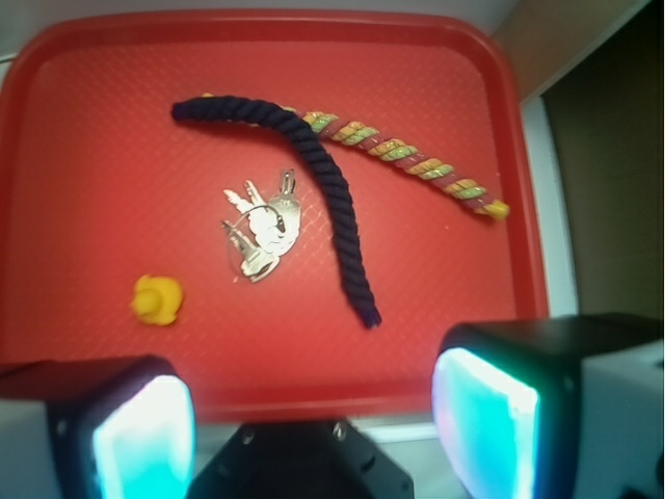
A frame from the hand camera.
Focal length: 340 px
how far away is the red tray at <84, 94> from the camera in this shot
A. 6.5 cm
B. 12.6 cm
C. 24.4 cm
C
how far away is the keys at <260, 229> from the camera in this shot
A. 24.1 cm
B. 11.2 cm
A
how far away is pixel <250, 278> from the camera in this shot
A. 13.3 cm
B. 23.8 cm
B
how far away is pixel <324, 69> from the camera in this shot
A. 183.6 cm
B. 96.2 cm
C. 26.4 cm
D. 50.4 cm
C
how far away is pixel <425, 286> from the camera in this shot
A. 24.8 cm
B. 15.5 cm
A
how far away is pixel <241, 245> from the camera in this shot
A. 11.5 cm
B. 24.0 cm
B
